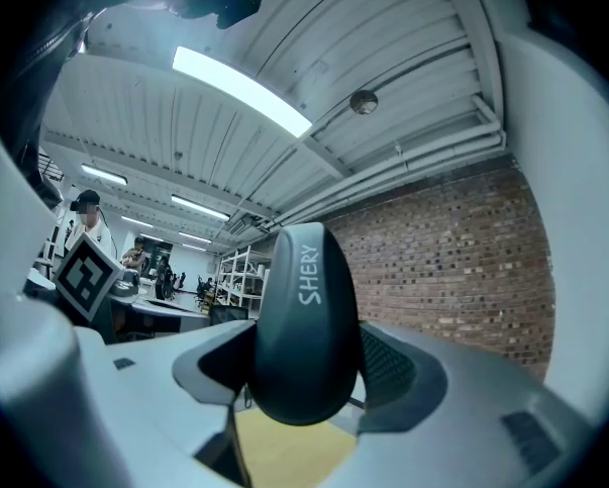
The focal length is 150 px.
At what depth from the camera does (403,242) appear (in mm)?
1403

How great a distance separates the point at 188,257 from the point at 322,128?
5.591 metres

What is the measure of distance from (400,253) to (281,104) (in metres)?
1.678

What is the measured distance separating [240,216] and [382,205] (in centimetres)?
313.0

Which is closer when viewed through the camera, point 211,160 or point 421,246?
point 421,246

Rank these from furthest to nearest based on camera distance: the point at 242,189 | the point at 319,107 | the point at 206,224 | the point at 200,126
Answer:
the point at 206,224 > the point at 242,189 > the point at 200,126 > the point at 319,107

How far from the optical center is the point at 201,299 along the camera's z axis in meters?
4.462

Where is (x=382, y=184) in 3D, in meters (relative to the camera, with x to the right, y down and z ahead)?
(0.874, -0.676, 1.552)

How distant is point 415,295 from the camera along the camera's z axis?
3.877 ft

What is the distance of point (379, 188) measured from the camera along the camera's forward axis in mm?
1609

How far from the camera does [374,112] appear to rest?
110.7 cm

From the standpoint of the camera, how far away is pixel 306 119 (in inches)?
39.46

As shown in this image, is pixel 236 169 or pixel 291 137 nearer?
pixel 291 137

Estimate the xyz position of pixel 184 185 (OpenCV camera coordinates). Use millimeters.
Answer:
(-2034, -995, 2128)

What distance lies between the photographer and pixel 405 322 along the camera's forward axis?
1172 millimetres

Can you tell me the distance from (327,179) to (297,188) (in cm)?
54.5

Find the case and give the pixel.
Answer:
[306, 329]

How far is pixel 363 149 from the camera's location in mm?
1551
